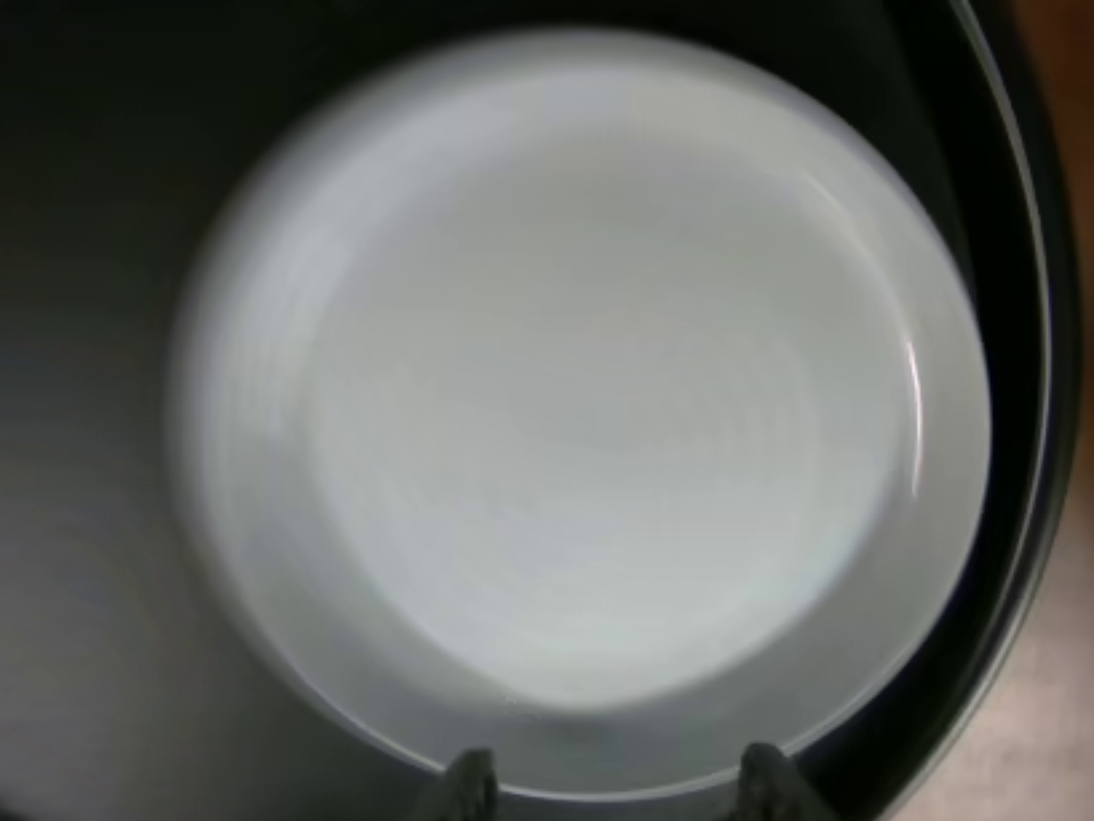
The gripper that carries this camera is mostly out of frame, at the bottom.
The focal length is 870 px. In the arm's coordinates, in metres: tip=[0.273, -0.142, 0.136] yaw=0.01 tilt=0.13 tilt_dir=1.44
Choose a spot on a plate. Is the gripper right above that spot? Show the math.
Plate: at (571, 402)
Going straight down, the gripper lands at: (615, 441)
Gap right in the picture ≈ -0.012 m
Gap up in the picture ≈ 0.010 m
Picture right, in the arm's axes = (cos(yaw), sin(yaw)) = (cos(0.01), sin(0.01)) = (1.000, 0.010)
Picture up, in the arm's axes = (-sin(yaw), cos(yaw)) = (-0.010, 1.000)
Move = gap right × picture right + gap up × picture up = -0.012 × (1.000, 0.010) + 0.010 × (-0.010, 1.000) = (-0.012, 0.010) m
New position = tip + move = (0.273, -0.142) + (-0.012, 0.010) = (0.261, -0.132) m
Length of the move = √((-0.012)² + 0.010²) = 0.016 m
Lined up (within 0.02 m)? 0.016 < 0.02, so yes
